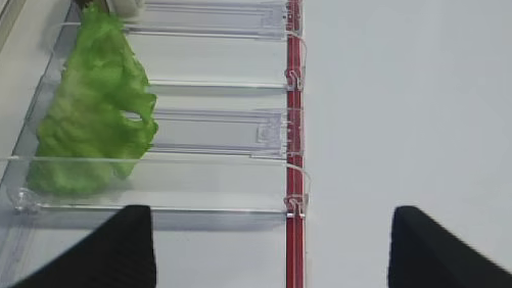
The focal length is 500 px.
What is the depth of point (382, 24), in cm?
42.5
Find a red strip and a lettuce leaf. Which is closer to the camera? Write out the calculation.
Red strip: pixel (295, 154), depth ≈ 34.0 cm
Lettuce leaf: pixel (93, 106), depth ≈ 28.7 cm
Compare the depths: 28.7 < 34.0
Closer: lettuce leaf
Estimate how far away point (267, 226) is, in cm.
30.7
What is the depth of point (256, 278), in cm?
28.7
